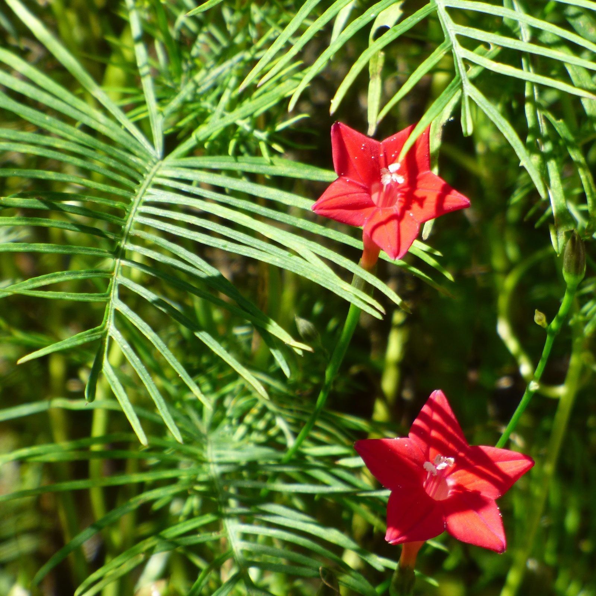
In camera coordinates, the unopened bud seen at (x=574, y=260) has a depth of 0.116 m.
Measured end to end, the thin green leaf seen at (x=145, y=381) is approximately 0.016 m.
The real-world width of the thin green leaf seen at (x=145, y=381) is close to 0.001 m.
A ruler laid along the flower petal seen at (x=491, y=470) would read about 0.010 m.
